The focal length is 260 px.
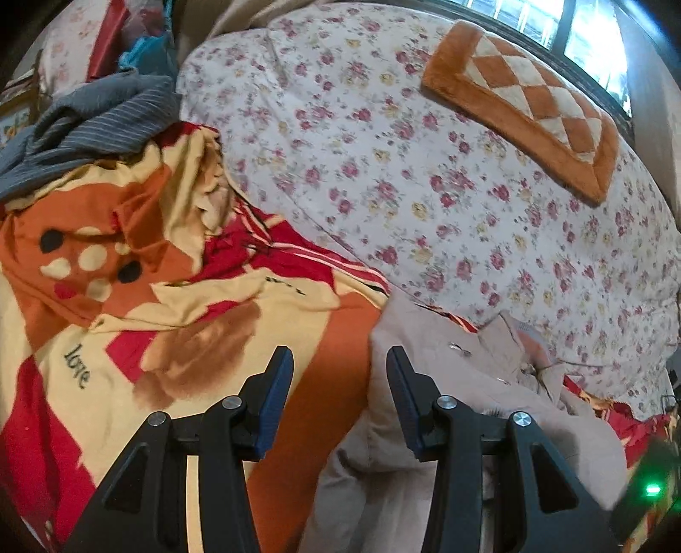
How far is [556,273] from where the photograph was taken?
0.34 m

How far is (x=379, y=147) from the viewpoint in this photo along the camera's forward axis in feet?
1.20

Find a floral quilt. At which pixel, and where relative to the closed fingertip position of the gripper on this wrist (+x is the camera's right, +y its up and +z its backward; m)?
(425, 170), offset (0.130, 0.209, -0.227)

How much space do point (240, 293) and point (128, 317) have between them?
0.12 meters

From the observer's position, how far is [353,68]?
13.42 inches

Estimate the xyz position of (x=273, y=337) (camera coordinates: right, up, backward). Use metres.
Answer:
(-0.060, -0.047, -0.226)

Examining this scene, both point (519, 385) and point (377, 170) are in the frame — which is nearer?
point (519, 385)

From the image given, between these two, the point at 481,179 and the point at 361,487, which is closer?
the point at 361,487

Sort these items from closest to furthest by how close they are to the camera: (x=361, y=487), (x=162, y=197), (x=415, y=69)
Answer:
(x=361, y=487) → (x=162, y=197) → (x=415, y=69)

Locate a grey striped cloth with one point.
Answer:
(98, 115)

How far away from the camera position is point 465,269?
353 millimetres

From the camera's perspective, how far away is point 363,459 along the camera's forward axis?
5.82 inches

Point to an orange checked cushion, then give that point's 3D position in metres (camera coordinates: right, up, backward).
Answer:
[527,106], at (0.315, 0.300, -0.276)

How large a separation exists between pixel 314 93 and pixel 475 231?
36.1cm

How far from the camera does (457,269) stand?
1.165 ft

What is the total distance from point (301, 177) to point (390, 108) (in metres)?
0.19

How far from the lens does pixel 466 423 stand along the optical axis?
6.2cm

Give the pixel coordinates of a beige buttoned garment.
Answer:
[451,383]

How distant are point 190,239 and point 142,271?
76 mm

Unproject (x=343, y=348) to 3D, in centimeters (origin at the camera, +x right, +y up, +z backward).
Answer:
(0.3, -6.2, -25.5)

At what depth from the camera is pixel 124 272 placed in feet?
0.75
